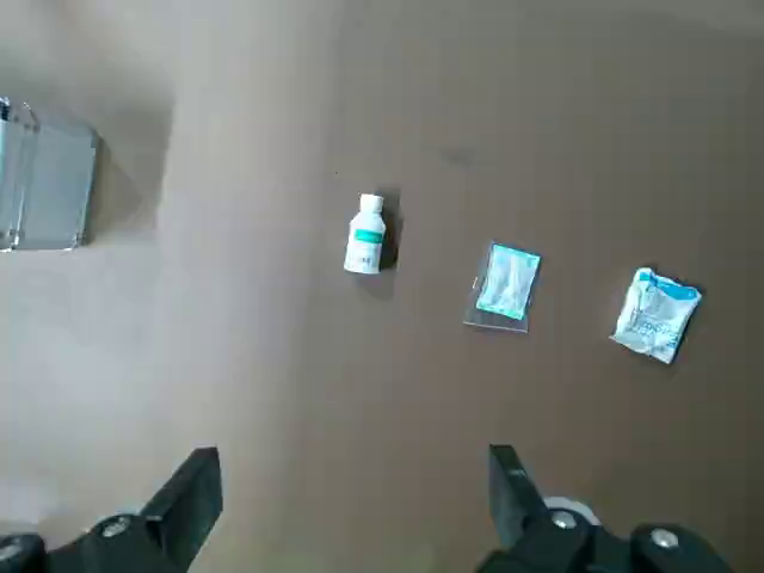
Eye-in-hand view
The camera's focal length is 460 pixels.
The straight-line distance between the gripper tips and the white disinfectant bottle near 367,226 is 44 cm.
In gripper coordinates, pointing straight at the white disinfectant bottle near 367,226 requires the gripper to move up.
